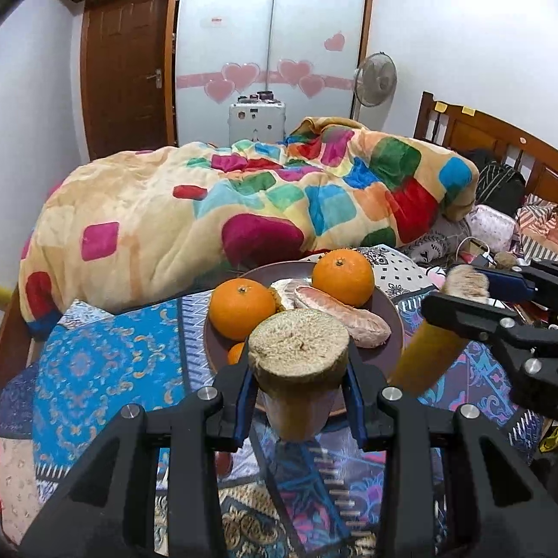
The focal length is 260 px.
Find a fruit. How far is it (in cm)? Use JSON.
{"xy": [344, 274], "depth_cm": 25.4}
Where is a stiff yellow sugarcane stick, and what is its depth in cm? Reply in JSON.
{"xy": [432, 351], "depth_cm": 13.2}
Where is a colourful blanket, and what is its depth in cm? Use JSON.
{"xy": [134, 227], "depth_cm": 43.0}
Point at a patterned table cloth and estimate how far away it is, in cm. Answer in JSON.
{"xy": [310, 498], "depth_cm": 14.2}
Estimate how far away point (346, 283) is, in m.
0.25
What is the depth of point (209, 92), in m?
1.46
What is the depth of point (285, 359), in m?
0.08
